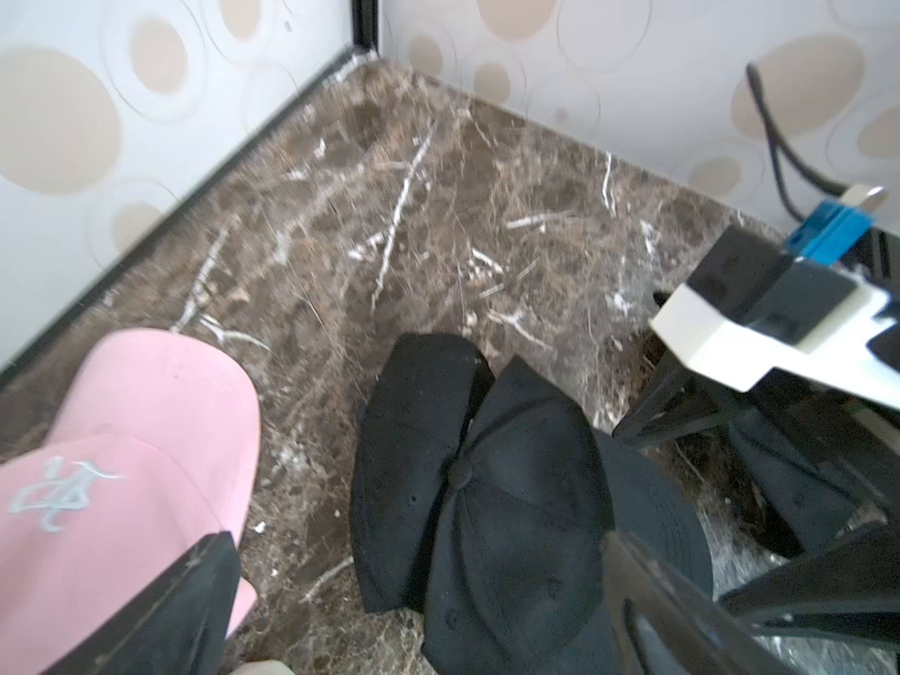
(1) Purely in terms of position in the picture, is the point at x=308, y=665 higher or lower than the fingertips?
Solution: lower
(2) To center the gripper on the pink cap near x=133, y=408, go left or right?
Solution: left
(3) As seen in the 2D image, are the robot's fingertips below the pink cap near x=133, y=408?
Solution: yes
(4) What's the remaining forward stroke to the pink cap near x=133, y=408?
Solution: 6.1 in
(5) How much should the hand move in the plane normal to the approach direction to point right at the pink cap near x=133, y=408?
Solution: left: 7.9 in; down: 3.0 in
